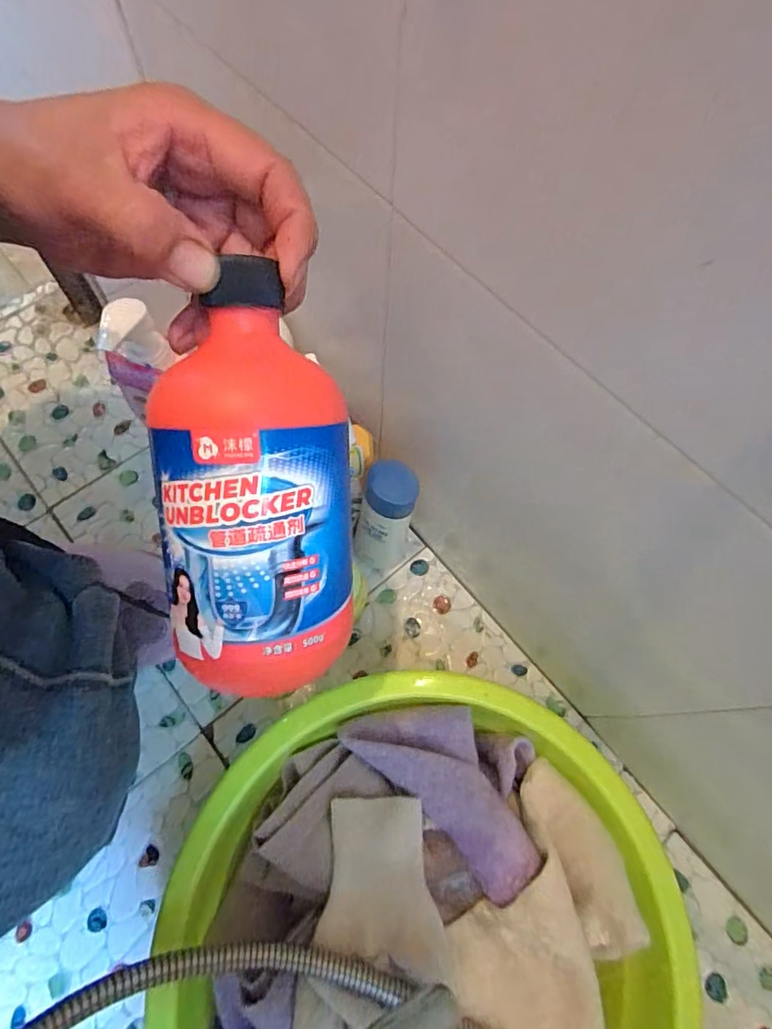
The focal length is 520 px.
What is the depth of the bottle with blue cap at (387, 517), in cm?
49.9
